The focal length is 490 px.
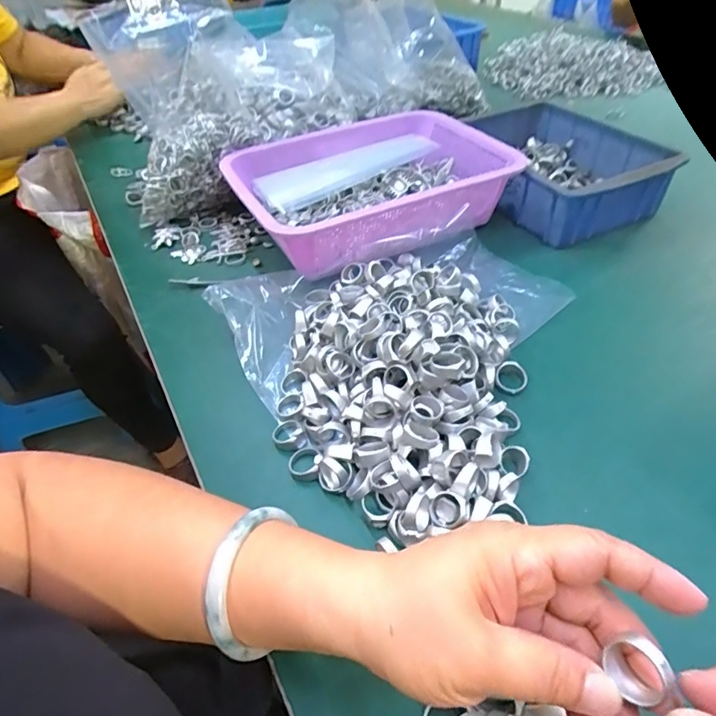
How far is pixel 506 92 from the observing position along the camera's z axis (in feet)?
3.053

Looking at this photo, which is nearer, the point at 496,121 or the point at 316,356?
the point at 316,356

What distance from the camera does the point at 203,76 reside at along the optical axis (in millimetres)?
782

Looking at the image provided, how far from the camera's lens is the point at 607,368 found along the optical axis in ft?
1.400

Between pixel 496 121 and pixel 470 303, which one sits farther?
pixel 496 121

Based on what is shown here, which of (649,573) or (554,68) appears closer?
(649,573)

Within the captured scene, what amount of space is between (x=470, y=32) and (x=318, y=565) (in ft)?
3.433

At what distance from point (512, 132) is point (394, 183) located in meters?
0.218

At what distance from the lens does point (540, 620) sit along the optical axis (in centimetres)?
20.2

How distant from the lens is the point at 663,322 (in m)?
0.463

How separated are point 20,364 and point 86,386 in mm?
820

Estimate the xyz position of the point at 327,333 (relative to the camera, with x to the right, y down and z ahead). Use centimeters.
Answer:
(-2.6, -2.1, 41.5)

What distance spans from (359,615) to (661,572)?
115 mm

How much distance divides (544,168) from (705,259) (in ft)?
0.736

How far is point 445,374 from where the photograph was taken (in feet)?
1.149

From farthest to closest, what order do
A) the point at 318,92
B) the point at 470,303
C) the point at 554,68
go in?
the point at 554,68
the point at 318,92
the point at 470,303

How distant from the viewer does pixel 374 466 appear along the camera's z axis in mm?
330

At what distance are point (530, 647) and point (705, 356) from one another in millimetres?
362

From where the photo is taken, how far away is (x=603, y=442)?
37.3 centimetres

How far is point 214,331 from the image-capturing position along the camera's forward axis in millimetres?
470

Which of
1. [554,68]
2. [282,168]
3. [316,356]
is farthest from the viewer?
[554,68]

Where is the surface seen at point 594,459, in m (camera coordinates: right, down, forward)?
(0.175, 0.075, 0.361)

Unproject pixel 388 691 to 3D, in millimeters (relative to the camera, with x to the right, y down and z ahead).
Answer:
(16, 177, 260)
